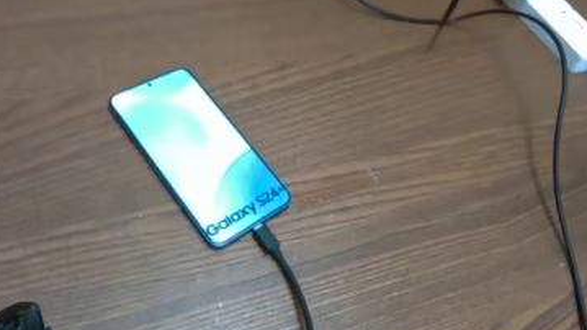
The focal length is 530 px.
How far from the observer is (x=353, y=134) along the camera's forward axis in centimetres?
47.5

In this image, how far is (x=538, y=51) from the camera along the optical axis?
603 millimetres

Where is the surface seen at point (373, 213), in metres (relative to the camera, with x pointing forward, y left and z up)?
(0.433, -0.065, -0.039)

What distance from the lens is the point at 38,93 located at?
1.403 feet

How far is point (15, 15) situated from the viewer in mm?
468

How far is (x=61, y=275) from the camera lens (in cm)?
35.5

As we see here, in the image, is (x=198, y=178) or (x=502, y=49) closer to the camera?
(x=198, y=178)

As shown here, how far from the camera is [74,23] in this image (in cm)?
47.8

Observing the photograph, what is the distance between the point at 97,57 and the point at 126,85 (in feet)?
0.130

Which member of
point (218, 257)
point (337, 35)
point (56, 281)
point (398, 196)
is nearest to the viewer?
point (56, 281)

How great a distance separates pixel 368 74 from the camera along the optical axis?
20.50 inches

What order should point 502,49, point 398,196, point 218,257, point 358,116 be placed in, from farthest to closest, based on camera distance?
point 502,49 > point 358,116 > point 398,196 > point 218,257

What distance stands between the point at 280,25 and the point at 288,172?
0.575 feet

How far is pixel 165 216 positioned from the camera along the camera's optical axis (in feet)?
1.291

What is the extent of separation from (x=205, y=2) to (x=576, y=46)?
40.9 centimetres

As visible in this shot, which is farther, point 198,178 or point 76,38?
point 76,38

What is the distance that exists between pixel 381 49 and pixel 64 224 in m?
0.343

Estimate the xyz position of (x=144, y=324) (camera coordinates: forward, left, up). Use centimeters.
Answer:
(34.9, 9.6, -10.3)

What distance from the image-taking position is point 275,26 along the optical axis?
1.739ft

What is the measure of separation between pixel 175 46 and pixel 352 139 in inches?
7.19

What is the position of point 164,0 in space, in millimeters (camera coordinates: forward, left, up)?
(517, 126, 161)

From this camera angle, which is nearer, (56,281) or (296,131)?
(56,281)

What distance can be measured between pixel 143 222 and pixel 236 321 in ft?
0.319
